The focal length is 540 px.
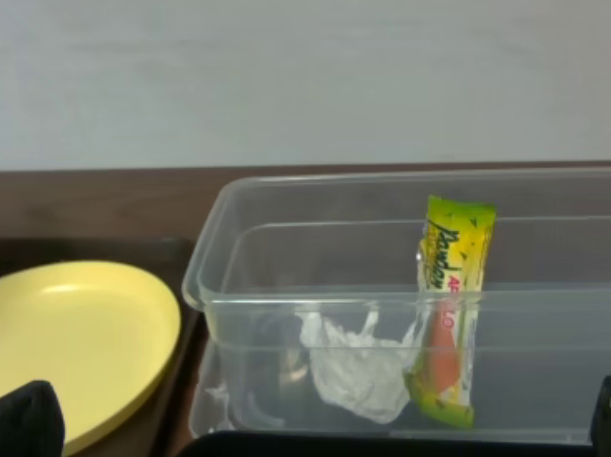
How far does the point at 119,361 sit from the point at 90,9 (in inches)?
15.27

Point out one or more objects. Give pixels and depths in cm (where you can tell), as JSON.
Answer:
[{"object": "plate", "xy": [24, 341], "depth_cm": 37.1}, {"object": "tissue", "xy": [347, 364], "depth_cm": 26.2}, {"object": "clear tub", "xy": [588, 351]}, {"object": "wrapper", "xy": [455, 308], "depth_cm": 23.6}]

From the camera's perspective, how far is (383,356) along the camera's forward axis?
0.843ft

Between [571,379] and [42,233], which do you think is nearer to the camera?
[571,379]

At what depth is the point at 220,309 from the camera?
0.245 m

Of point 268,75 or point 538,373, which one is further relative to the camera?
point 268,75

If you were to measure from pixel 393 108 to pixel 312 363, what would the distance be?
38.7 cm

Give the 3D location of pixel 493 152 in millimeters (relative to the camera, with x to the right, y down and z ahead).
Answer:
(210, -85, 598)

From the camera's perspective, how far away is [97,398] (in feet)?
1.058

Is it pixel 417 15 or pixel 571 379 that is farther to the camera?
pixel 417 15

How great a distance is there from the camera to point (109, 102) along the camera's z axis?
23.78 inches

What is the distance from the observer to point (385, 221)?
354mm

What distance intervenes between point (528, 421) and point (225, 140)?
1.461 feet

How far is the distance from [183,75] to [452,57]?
0.283 m

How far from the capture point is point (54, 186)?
1.990 feet

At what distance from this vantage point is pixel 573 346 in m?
0.244

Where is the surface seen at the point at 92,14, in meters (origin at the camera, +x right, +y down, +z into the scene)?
(-0.219, -0.222, 0.559)

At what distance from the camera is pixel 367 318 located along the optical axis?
0.804 ft
